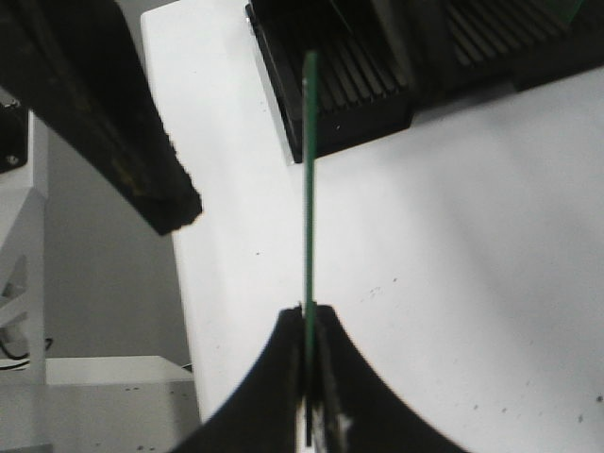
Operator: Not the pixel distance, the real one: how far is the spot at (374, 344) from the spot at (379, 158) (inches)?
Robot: About 5.5 in.
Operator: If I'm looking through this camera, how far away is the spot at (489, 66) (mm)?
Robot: Looks like 335 mm.
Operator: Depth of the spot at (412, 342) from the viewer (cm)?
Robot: Somewhere near 27.7 cm.
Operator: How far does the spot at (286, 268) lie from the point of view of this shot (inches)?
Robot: Somewhere near 12.4 in.
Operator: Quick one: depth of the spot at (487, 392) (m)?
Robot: 0.257 m or so.
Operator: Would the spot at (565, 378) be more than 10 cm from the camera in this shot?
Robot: Yes
